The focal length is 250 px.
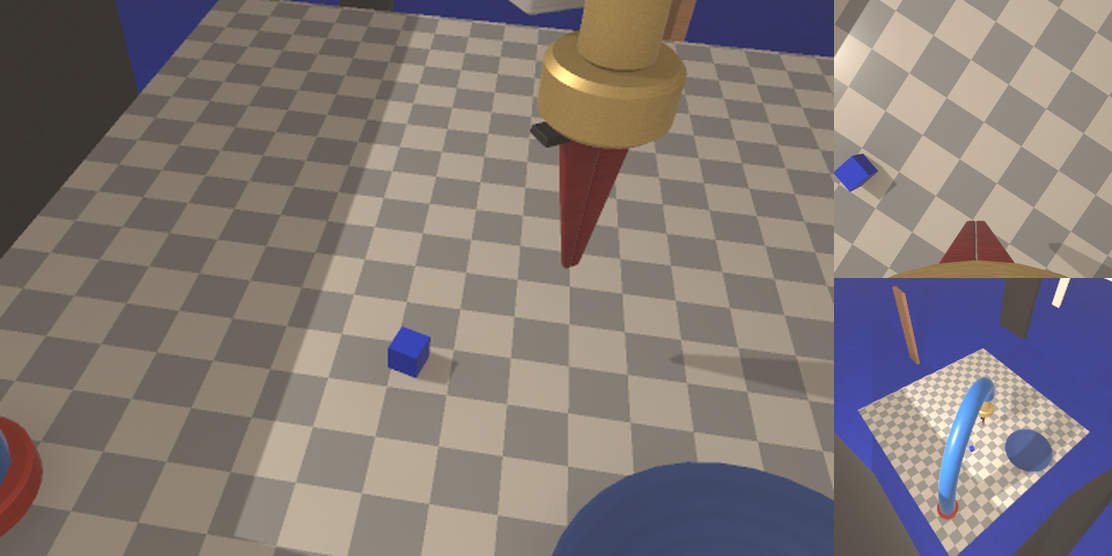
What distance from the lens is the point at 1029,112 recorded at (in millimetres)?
237

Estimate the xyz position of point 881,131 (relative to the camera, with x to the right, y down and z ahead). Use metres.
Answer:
(-0.088, -0.008, 0.237)

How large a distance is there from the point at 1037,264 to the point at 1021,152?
110mm

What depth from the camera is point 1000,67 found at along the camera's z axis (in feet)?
0.773

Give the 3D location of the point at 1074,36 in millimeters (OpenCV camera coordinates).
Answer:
(96, -96, 235)

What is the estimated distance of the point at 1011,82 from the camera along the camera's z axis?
0.775 ft

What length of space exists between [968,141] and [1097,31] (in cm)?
16.0

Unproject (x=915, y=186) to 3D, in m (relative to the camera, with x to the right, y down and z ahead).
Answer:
(-0.056, 0.046, 0.239)

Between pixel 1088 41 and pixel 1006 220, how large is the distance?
188mm

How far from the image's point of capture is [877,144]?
23.7 centimetres

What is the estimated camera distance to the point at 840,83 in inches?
9.24

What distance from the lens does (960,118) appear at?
23.7 cm

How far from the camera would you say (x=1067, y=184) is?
24.0cm

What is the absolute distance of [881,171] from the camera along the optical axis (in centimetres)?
23.8

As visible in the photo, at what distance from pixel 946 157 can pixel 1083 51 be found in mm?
164

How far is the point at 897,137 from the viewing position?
0.237m
